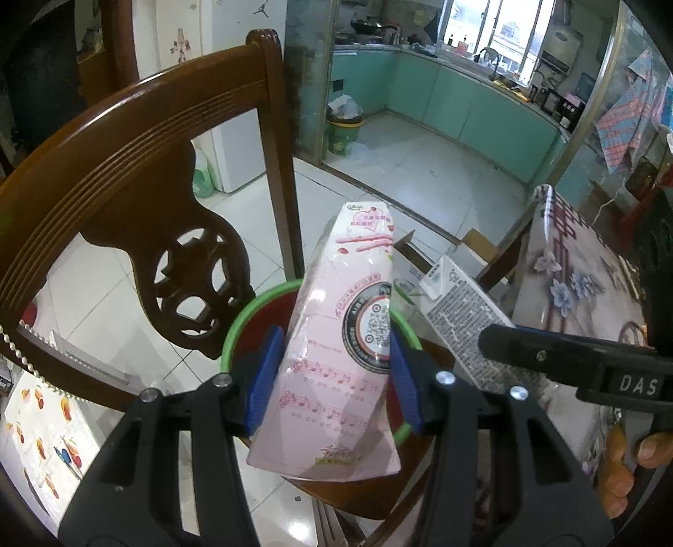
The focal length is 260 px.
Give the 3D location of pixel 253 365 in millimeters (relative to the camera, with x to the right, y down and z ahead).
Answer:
(-30, 37, 88)

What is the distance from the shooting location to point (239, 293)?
35.6 cm

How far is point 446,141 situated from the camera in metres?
2.151

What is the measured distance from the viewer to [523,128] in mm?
1612

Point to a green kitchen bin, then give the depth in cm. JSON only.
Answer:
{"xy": [345, 131], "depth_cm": 157.4}

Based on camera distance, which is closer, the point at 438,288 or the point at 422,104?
the point at 438,288

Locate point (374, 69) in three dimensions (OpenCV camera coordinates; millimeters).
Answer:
(331, -1640, 1709)

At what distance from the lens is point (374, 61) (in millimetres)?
1624

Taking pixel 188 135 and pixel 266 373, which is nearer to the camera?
pixel 266 373

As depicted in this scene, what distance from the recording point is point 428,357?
9.0 centimetres

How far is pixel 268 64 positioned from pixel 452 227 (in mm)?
1434

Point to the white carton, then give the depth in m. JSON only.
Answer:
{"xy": [463, 320], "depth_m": 0.132}

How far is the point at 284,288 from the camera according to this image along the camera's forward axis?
12.98 inches

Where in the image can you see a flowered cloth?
(589,295)

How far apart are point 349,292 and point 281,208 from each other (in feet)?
0.958

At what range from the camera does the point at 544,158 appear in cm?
163.1

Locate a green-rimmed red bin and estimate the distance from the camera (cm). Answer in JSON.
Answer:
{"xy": [236, 333], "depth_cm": 28.6}

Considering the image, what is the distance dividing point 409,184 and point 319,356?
66.45 inches

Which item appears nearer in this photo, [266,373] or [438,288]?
[266,373]

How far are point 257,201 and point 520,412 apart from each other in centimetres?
147.5

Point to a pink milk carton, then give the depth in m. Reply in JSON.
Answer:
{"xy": [345, 349], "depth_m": 0.106}

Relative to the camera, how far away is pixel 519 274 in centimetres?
38.8
